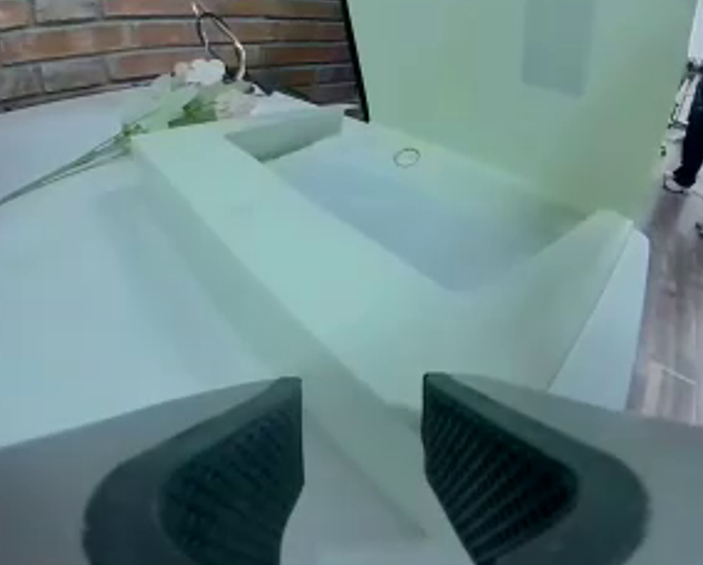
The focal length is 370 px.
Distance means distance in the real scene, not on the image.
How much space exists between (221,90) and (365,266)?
332 mm

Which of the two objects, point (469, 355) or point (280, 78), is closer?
point (469, 355)

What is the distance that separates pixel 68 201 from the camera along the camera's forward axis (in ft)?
0.91

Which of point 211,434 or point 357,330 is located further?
point 357,330

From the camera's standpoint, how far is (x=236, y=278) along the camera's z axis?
0.17 metres

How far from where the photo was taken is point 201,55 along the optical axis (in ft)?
2.15

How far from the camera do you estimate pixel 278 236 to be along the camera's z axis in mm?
179

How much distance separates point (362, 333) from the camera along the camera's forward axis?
144 mm

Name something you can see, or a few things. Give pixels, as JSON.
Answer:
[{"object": "cover", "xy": [535, 38]}]

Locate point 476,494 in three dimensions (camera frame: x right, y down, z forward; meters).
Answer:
(0.030, 0.053, 0.087)

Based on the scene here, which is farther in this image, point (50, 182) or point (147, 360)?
point (50, 182)

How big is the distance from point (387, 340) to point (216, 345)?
0.343 ft

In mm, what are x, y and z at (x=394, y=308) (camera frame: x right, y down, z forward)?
(15, 9, 132)

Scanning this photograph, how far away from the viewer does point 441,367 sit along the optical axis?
12.0cm

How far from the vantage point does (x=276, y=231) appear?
18.2 cm

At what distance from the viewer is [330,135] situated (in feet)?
1.19

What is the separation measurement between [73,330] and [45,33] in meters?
0.60

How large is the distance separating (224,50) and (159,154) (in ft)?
2.02
